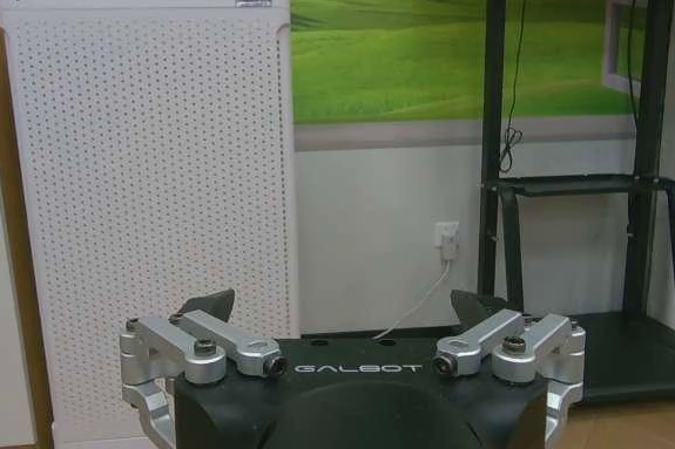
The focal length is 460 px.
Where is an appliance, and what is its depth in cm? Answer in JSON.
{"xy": [148, 210], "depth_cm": 95.7}
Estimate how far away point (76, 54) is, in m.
0.894
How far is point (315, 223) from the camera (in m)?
1.532
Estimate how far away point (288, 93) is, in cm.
94.7
